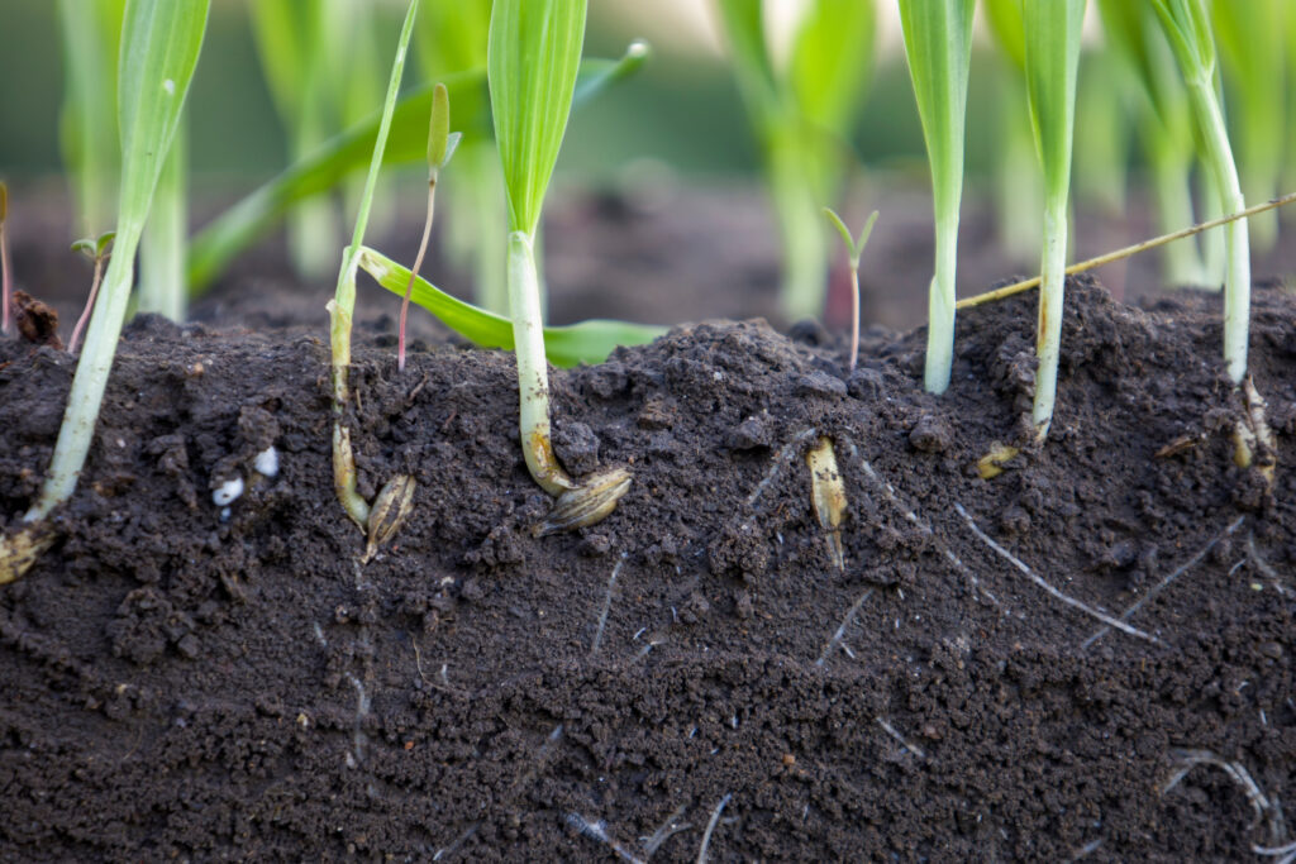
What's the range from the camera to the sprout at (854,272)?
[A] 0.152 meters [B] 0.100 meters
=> B
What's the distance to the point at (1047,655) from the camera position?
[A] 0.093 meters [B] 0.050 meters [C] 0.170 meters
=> A
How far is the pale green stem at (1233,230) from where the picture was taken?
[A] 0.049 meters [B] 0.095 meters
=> B
